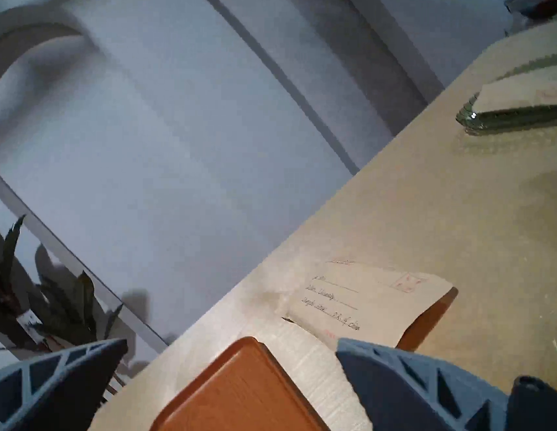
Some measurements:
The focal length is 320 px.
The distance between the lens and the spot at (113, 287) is 149 cm.
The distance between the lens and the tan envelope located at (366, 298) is 26 cm.
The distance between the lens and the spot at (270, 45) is 177 cm.
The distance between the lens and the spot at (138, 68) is 137 cm.
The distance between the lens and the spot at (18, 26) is 131 cm.
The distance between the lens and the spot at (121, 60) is 134 cm.
